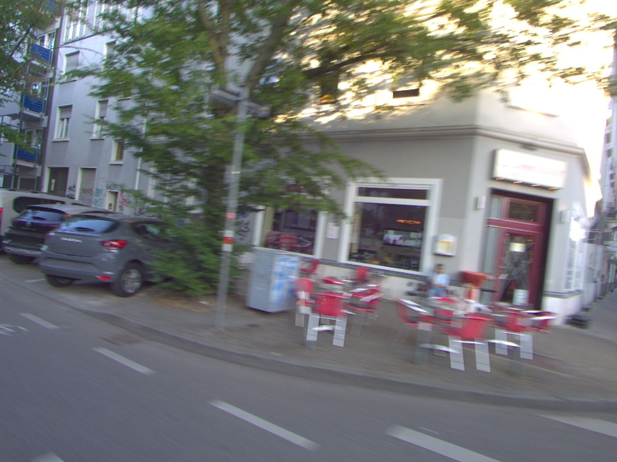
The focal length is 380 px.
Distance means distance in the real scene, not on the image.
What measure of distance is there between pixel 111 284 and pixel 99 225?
70.1 inches

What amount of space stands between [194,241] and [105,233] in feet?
5.37

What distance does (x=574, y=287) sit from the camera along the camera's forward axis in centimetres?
1215

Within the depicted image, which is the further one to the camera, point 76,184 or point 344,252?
point 76,184

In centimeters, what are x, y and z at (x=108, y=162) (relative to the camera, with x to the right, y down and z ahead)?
(-963, -320, 1898)

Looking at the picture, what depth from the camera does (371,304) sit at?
6496mm

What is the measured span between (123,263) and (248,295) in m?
2.51

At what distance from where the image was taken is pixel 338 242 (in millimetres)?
11477

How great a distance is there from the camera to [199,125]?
6293 millimetres

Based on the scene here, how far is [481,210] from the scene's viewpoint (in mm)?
9473

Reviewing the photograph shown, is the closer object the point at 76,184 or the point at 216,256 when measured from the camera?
the point at 216,256

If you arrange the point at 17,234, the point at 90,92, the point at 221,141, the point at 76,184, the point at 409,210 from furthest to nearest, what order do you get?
1. the point at 76,184
2. the point at 409,210
3. the point at 17,234
4. the point at 221,141
5. the point at 90,92

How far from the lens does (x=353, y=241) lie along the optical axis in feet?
38.0

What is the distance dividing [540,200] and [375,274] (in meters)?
4.83

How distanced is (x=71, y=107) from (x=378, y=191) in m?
18.5

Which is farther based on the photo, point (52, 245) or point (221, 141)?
point (52, 245)

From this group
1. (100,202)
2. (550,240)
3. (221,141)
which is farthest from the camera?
(100,202)

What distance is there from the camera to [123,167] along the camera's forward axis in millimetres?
18254

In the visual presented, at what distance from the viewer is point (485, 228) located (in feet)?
31.0

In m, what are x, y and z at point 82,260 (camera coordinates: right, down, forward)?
(-4.02, 0.51, 6.96)

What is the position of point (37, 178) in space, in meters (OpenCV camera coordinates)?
(-15.70, -2.95, 23.00)

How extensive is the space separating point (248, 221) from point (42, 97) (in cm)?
1287

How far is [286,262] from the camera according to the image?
688cm
